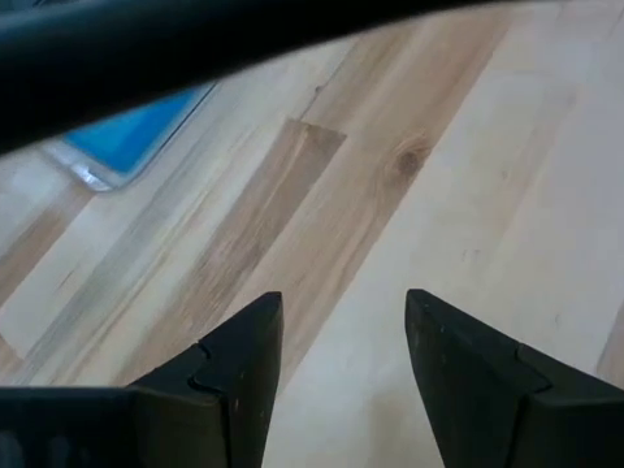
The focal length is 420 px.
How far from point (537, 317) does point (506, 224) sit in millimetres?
39

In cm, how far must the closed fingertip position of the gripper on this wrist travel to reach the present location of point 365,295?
6.6

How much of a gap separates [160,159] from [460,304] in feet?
0.63

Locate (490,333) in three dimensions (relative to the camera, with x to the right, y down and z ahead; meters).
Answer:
(0.034, 0.019, 0.079)

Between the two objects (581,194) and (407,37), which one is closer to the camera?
(581,194)

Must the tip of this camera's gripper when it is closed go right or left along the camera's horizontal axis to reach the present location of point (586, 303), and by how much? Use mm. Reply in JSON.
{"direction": "right", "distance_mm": 88}

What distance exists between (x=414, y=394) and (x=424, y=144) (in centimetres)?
11.3

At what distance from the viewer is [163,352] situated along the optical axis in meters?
0.19

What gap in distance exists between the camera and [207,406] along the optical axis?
5.3 cm

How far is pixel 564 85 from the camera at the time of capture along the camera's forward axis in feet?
0.63

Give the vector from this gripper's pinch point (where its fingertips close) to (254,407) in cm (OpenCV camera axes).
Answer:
(-2.0, 1.1, -3.5)

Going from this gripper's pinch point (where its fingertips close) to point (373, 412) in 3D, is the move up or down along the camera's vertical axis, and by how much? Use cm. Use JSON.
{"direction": "down", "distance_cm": 4.5}

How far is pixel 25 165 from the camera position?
11.95 inches

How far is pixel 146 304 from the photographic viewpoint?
208 millimetres

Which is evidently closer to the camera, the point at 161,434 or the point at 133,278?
the point at 161,434

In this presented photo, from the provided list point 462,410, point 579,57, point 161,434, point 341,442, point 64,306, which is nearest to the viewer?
point 161,434

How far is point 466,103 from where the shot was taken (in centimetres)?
20.4

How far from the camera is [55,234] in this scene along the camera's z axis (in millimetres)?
257

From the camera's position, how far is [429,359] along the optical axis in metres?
0.09

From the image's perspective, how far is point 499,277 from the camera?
0.16m

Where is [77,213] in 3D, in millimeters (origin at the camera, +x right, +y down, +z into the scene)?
(-146, -13, 259)

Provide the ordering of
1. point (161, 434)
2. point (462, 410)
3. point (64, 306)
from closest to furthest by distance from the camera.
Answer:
point (161, 434) → point (462, 410) → point (64, 306)

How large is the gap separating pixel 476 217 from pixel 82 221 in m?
0.22

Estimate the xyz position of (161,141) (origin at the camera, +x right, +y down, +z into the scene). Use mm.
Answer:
(-94, -58, 263)

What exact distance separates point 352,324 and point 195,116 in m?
0.17

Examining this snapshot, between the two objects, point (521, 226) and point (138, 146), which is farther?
point (138, 146)

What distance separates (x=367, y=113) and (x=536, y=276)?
11.6 centimetres
